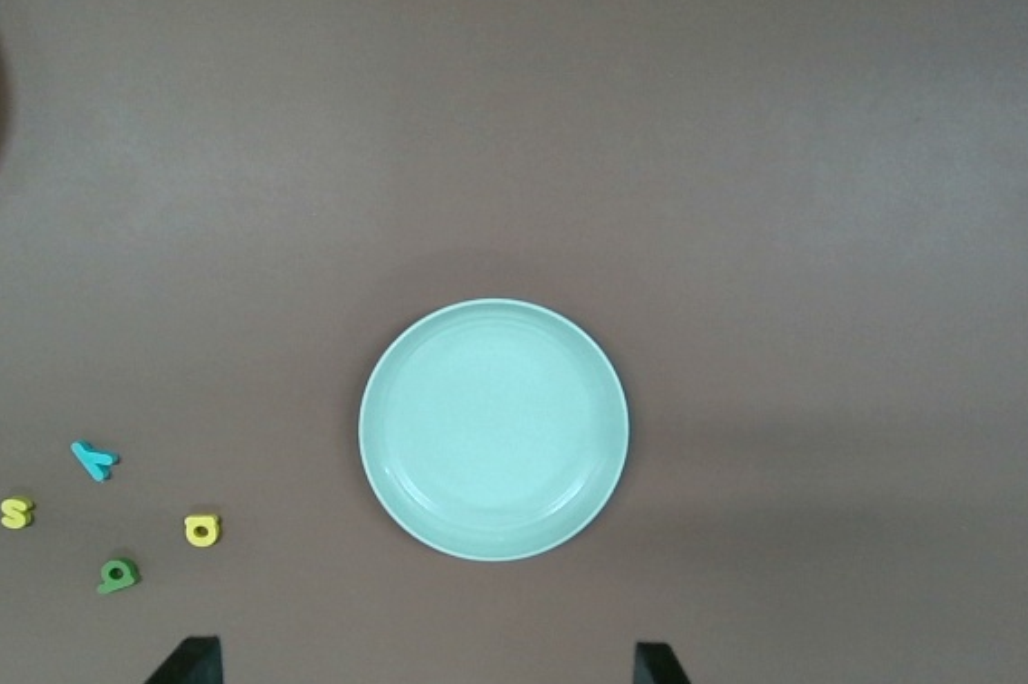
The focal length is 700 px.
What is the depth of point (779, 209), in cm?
51.0
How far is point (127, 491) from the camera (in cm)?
55.2
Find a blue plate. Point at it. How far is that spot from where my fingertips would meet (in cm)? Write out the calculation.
Where the fingertips would meet: at (434, 657), depth ≈ 16.4 cm
Blue plate: at (494, 413), depth ≈ 53.3 cm
Ahead = object depth − fingertip depth = 53.3 − 16.4 = 36.9 cm
Right of the fingertips ≈ 2.2 cm
Down from the fingertips ≈ -5.2 cm
Total distance = √(ahead² + right² + down²) = √(36.9² + 2.2² + (-5.2)²) = 37.3 cm
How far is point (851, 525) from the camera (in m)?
0.553
